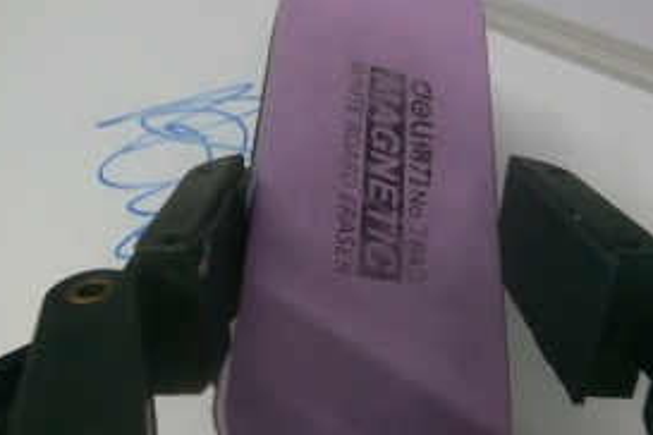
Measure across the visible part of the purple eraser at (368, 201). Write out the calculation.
Physical span ≈ 4.3 cm
Edge pixels: (252, 201), (493, 201)
Apparent span = 493 − 252 = 241 px
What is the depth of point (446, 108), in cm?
10.0
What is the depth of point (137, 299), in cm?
6.4
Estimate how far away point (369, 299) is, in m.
0.08
